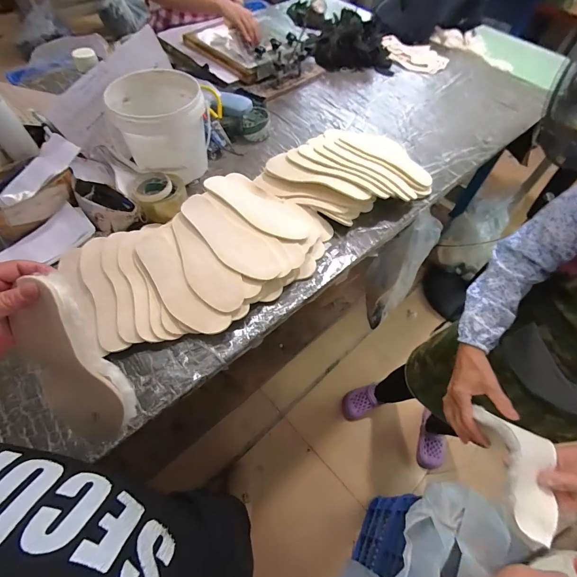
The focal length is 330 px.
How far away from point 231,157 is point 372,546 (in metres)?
1.188

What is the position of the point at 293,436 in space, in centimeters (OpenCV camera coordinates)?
(1.7, 57.4, 128.1)

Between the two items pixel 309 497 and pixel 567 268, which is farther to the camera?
pixel 309 497

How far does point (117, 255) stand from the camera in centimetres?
69.0

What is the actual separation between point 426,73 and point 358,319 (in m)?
0.974

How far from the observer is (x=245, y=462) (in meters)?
1.221

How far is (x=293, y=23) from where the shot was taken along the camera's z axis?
141.2cm

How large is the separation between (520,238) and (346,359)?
3.320ft

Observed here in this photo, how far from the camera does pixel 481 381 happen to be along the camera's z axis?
524 millimetres

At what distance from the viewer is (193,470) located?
1193mm

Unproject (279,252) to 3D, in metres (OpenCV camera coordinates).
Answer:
(-0.019, -0.076, 0.698)

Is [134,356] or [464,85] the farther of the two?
[464,85]

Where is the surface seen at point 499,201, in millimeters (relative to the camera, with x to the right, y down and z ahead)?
(971, -401, 1520)

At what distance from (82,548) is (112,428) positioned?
256 millimetres

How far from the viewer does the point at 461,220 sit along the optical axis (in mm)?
1574

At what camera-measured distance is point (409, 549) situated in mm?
597

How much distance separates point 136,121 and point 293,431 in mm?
1140

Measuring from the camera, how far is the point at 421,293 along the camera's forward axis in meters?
1.698

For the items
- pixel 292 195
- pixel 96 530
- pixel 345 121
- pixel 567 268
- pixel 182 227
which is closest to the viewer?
pixel 96 530

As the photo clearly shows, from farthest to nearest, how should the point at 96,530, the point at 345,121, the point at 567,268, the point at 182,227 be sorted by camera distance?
the point at 345,121
the point at 182,227
the point at 567,268
the point at 96,530

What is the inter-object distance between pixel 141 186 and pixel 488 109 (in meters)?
1.087

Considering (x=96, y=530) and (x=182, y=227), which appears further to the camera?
(x=182, y=227)

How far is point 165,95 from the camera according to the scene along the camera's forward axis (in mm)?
839
